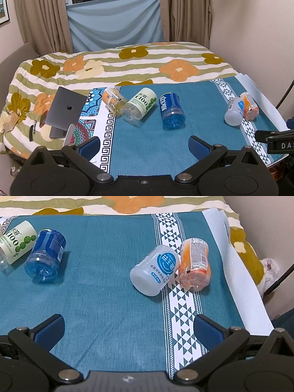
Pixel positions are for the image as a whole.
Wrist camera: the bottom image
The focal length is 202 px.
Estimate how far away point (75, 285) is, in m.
0.363
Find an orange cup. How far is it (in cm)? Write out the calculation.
Position in the image: (195, 264)
Edge pixels: (179, 264), (209, 264)
Size in the image = 209 − 179 = 30 px
Actual size ≈ 5.2 cm
Distance = focal length × actual size ÷ size in the image = 202 × 5.2 ÷ 30 = 35.0 cm
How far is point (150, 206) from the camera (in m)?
0.843
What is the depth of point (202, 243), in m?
0.361
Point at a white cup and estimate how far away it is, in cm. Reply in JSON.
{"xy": [155, 274], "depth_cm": 31.3}
